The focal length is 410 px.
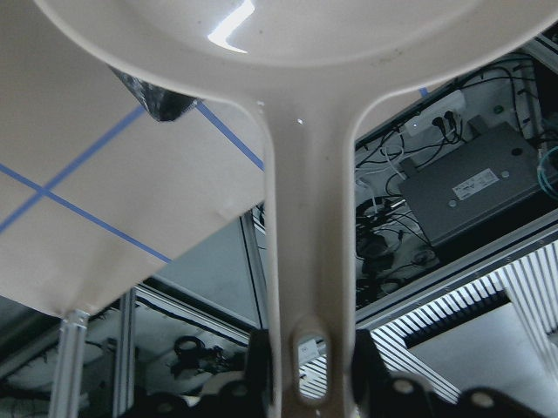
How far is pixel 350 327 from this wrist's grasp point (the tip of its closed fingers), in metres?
0.033

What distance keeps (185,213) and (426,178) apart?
1.132 meters

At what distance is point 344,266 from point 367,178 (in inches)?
59.47

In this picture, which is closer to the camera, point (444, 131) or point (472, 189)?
point (472, 189)

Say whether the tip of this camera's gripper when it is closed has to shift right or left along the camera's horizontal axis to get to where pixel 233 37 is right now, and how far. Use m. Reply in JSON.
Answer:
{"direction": "left", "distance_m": 0.032}

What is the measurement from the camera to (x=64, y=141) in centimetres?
48.7

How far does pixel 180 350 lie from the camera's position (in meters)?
2.271

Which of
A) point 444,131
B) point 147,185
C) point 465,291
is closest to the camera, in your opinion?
point 147,185

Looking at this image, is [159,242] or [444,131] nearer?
[159,242]

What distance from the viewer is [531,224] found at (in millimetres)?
952

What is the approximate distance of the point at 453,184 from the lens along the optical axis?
1.419 m

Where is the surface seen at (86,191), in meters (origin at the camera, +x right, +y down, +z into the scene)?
(-0.260, -0.026, 0.544)

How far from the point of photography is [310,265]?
0.450 feet

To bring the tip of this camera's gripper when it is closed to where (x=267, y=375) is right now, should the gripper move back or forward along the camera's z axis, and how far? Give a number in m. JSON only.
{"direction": "back", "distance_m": 0.034}

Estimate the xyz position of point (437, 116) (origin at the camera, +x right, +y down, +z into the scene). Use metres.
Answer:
(0.553, -0.331, 1.423)

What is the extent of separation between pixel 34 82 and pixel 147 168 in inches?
6.35

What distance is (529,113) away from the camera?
4.881 ft

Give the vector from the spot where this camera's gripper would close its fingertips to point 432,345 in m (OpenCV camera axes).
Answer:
(0.411, 0.317, 0.959)

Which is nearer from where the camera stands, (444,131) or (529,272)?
(529,272)

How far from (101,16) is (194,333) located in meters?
2.211

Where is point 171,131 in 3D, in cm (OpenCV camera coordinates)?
(-13.6, -9.8, 50.8)

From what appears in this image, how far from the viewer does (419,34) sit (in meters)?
0.168

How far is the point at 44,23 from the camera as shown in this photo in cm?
39.2

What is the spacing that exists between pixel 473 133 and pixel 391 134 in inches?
13.08

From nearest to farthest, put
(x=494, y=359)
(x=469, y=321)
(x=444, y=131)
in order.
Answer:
(x=469, y=321) → (x=494, y=359) → (x=444, y=131)

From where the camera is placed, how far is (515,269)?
97.1 centimetres

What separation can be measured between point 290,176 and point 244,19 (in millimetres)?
80
